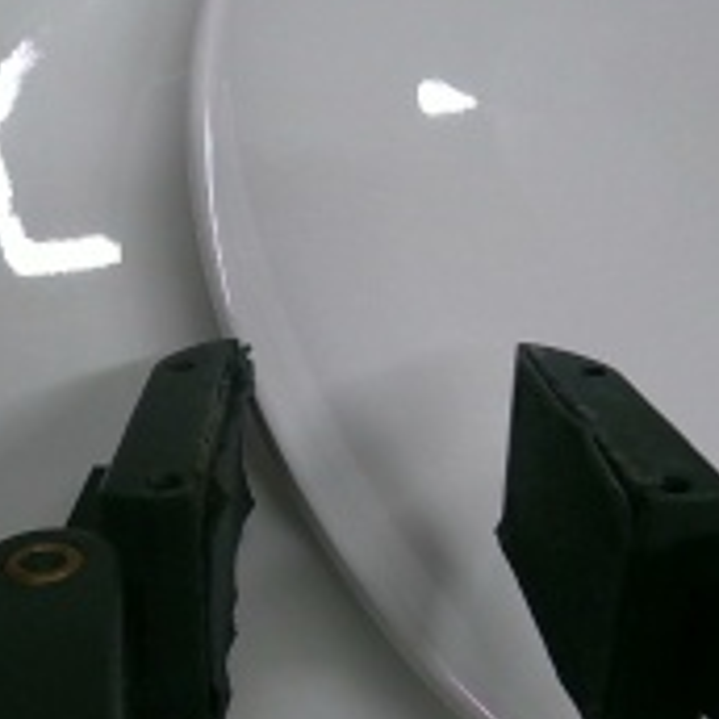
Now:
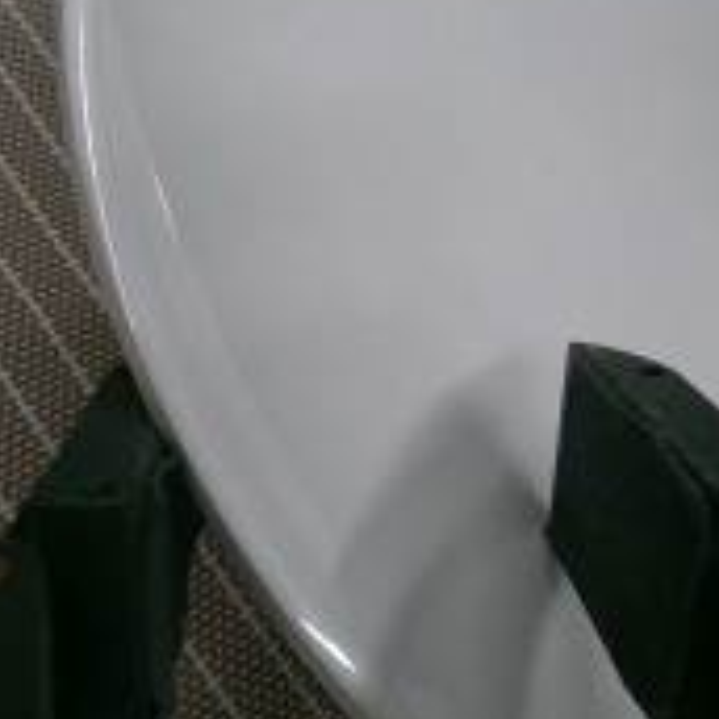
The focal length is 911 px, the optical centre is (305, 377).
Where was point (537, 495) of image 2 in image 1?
moved
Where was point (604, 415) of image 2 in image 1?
on the gripper
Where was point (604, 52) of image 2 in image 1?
out of view
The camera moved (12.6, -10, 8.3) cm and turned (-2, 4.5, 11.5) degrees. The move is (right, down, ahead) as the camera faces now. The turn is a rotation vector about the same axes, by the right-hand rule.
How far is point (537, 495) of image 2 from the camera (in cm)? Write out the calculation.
Match in image 1: it moved, so can't triangulate
Depth ≈ 9.7 cm
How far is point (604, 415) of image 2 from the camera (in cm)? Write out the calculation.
Match in image 1: it moves with the camera, so can't triangulate
Depth ≈ 8.5 cm
